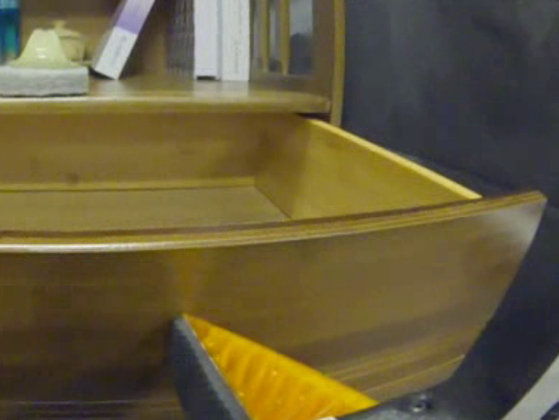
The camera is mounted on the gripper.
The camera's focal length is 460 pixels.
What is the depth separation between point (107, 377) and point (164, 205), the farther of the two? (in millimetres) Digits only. 254
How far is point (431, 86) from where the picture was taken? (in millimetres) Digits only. 802
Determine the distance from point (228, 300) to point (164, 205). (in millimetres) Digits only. 267
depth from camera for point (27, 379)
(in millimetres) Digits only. 137
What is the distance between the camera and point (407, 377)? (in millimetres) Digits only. 235
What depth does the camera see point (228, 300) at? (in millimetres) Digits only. 156
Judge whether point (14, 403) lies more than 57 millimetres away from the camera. yes
